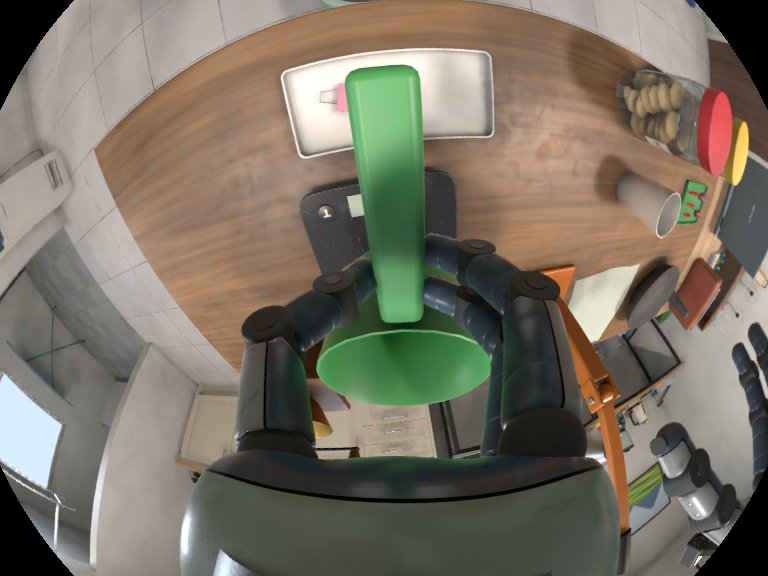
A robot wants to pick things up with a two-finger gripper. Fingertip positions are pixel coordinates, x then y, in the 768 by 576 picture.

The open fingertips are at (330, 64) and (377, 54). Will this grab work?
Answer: No

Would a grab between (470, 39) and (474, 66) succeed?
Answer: No

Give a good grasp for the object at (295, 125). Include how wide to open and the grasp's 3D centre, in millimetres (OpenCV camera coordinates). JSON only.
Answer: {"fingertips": [[385, 41], [389, 66]], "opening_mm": 27, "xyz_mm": [3, -215, 165]}

